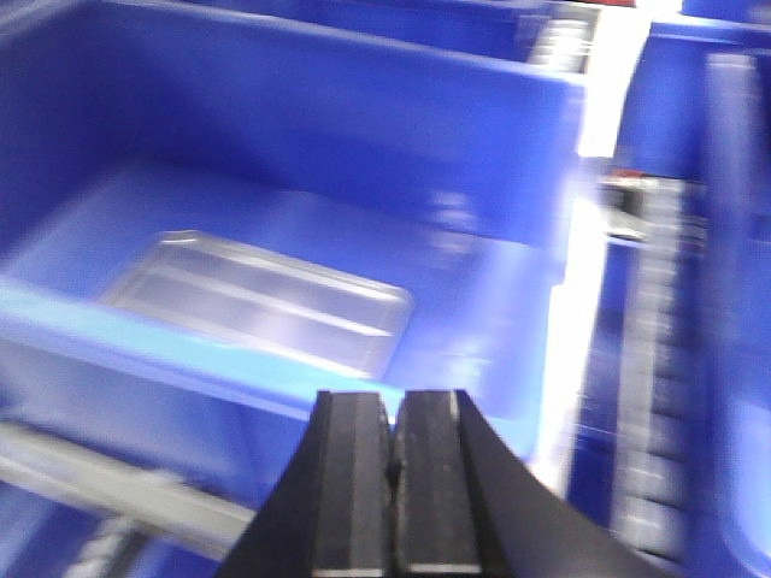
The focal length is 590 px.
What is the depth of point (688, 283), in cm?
54.1
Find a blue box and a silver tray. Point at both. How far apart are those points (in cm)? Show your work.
Blue box: at (362, 107), depth ≈ 52.4 cm
Silver tray: at (259, 300), depth ≈ 50.0 cm
Gap in the image plane ≈ 19.0 cm
Depth gap = 52.4 − 50.0 = 2.4 cm
Total distance = √(gap in the image plane² + depth gap²) = √(19.0² + 2.4²) = 19.2 cm
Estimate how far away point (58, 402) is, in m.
0.357
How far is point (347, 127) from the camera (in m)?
0.541
